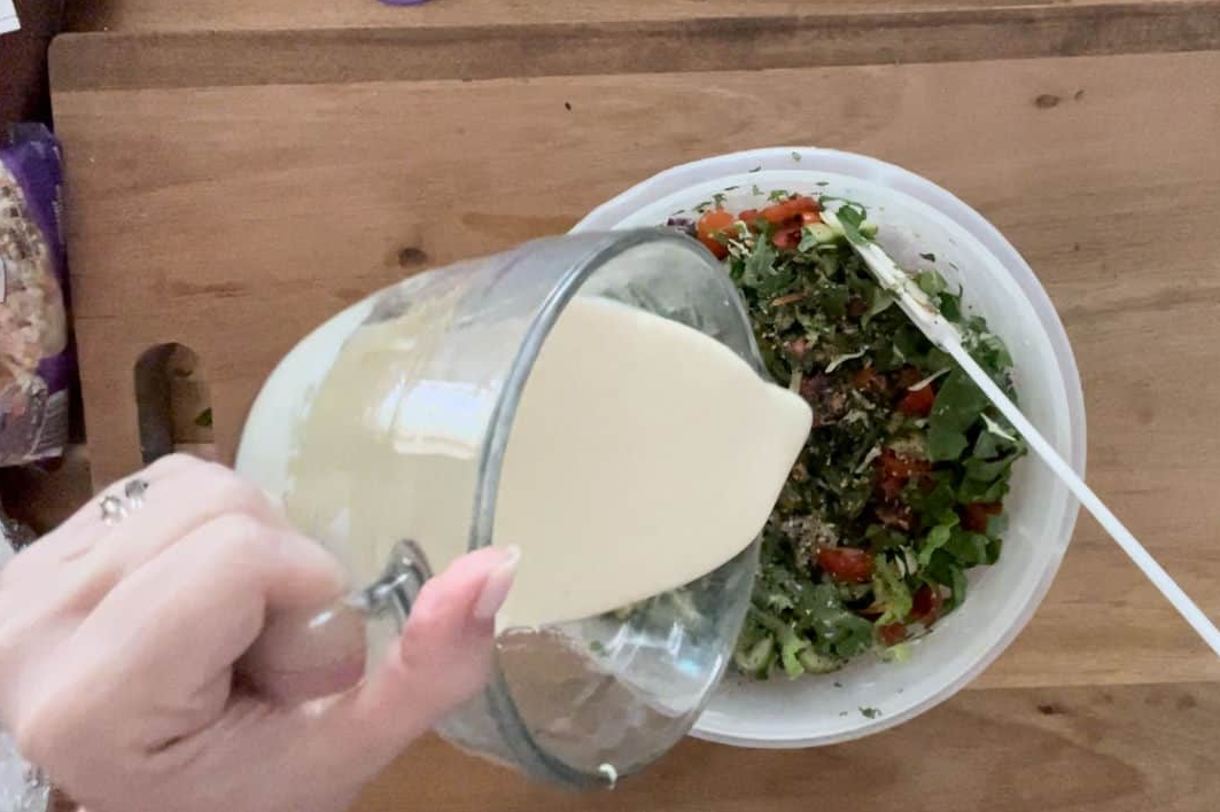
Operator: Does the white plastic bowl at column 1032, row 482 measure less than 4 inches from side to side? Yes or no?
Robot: No.
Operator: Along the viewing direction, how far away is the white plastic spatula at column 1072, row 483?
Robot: 0.655 meters.
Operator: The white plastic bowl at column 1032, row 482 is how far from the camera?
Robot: 0.706 meters.
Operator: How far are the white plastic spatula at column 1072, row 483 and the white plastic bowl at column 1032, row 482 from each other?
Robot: 0.051 meters.
